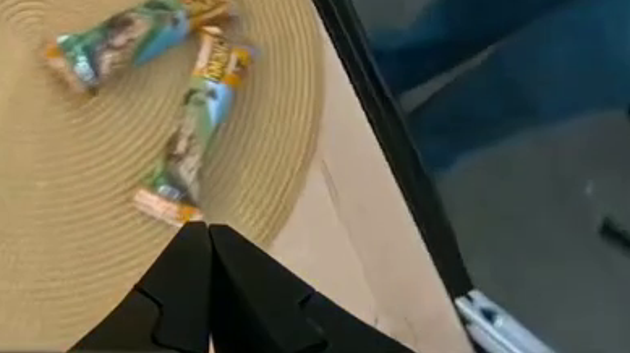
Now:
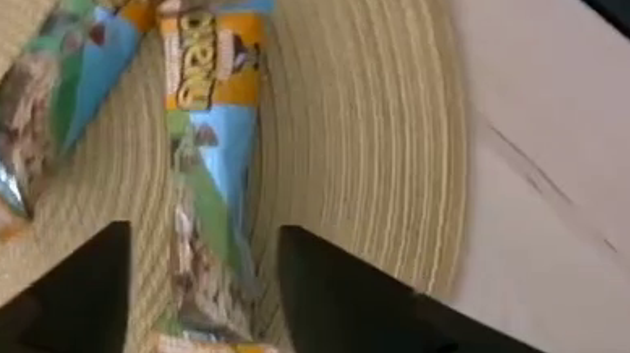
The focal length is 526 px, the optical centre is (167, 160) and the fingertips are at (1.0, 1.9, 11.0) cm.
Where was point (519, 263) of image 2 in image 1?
[313, 223]
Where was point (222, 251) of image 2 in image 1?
[203, 150]
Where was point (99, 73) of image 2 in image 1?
[166, 41]
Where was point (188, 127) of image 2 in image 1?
[204, 86]
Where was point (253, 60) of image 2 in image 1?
[242, 72]
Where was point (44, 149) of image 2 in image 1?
[124, 62]
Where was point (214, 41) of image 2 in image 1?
[228, 55]
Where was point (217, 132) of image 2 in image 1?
[218, 95]
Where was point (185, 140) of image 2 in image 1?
[200, 92]
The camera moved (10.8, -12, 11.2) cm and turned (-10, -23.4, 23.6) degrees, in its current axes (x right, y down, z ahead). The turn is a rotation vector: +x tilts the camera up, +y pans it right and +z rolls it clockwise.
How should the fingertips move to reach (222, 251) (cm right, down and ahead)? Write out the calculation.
In image 1: (203, 150)
Lens distortion: small
Corrected for the turn = (203, 150) rotated by (10, 23.4, -23.6) degrees = (407, -13)
Disparity in y = -13 − 251 = -264 px
Pixels from centre = -13 − 160 = -173 px
Depth = (focal length × move down − pixels from centre × move ahead) / disparity = (526 × (-12) − (-173) × 11.2) / (-264) = (-6312 − (-1937.6)) / (-264) = -4374.4 / (-264) = 16.6 cm
Right of the camera = (x − centre x) × depth / focal length = (222 − 167) × 16.6 / 526 = 1.7 cm
Down from the camera = (y − centre y) × depth / focal length = (251 − 160) × 16.6 / 526 = 2.9 cm
Offset = (right, down, depth) − fingertips = (1.7, 2.9, 16.6) − (1.0, 1.9, 11.0) = (0.7, 1.0, 5.6) cm
Between the fingers? no
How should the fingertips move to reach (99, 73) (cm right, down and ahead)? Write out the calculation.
In image 1: (166, 41)
Lens distortion: small
Corrected for the turn = (166, 41) rotated by (10, 23.4, -23.6) degrees = (317, -107)
Disparity in x = 317 − 99 = 218 px
Pixels from centre = 317 − 167 = 150 px
Depth = (focal length × move right − pixels from centre × move ahead) / disparity = (526 × 10.8 − 150 × 11.2) / 218 = (5680.8 − 1680) / 218 = 4000.8 / 218 = 18.4 cm
Right of the camera = (x − centre x) × depth / focal length = (99 − 167) × 18.4 / 526 = -2.4 cm
Down from the camera = (y − centre y) × depth / focal length = (73 − 160) × 18.4 / 526 = -3.0 cm
Offset = (right, down, depth) − fingertips = (-2.4, -3.0, 18.4) − (1.0, 1.9, 11.0) = (-3.4, -4.9, 7.4) cm
Between the fingers? no
